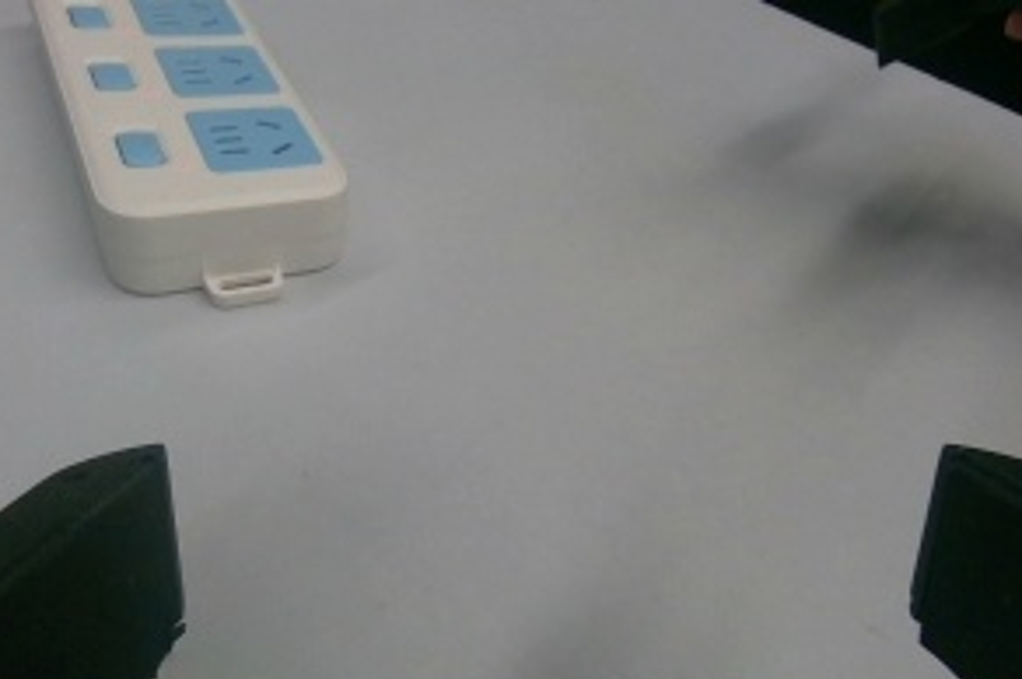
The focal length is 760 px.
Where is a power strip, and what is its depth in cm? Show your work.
Pixel: (211, 166)
Edges: (81, 170), (303, 107)
Span in pixels = sqrt((303 - 81)**2 + (170 - 107)**2) = 231 px
Physical span ~ 7.2 cm
Depth = focal length * physical span / span in pixels = 760 * 7.2 / 231 = 23.7 cm
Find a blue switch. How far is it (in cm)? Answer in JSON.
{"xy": [138, 145], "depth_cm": 22.0}
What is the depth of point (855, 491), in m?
0.228
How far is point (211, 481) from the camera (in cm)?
18.5
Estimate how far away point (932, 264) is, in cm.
32.9
